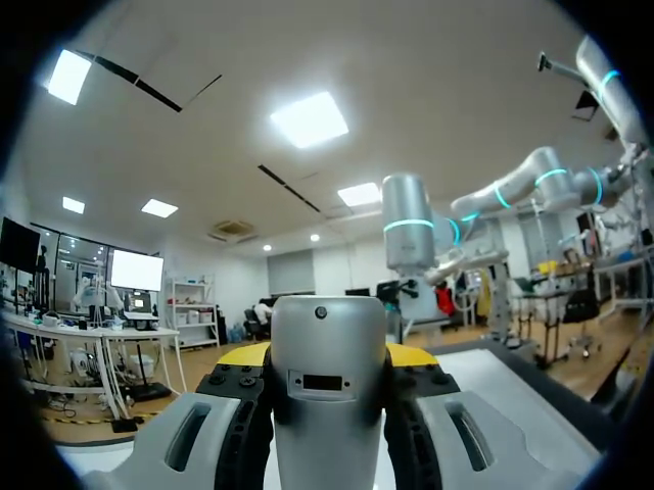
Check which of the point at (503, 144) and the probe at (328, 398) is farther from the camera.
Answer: The point at (503, 144) is deeper.
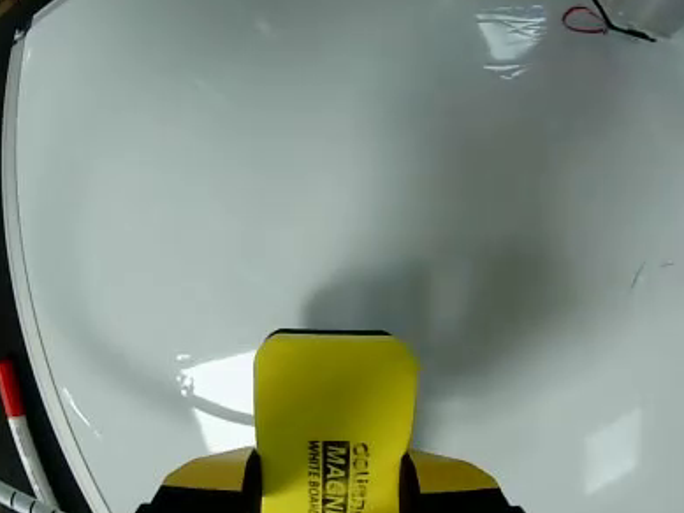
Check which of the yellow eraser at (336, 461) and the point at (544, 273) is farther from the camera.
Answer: The point at (544, 273) is deeper.
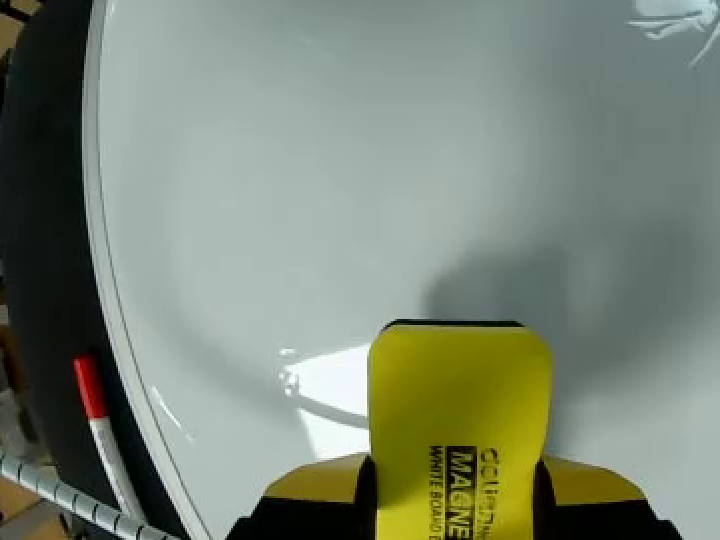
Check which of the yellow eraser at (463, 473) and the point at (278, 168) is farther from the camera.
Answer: The point at (278, 168) is deeper.
